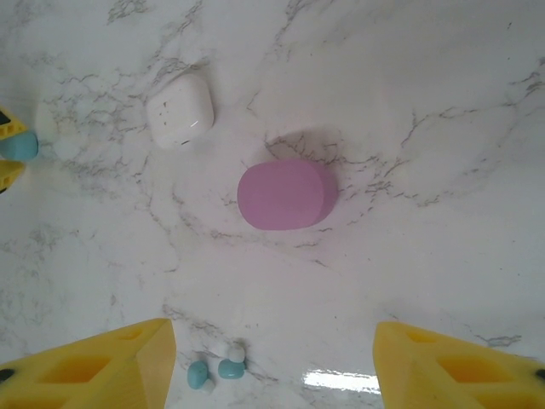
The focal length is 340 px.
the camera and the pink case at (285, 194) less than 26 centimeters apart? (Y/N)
Y
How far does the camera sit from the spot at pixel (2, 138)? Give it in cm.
37.4 centimeters from the camera.
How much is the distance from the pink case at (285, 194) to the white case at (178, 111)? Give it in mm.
Close to 108 millimeters.
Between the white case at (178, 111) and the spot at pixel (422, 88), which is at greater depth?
The white case at (178, 111) is farther.
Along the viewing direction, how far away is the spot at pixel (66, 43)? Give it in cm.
That's 35.5 centimeters.
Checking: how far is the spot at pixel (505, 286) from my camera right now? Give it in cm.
I'd say 15.4 centimeters.
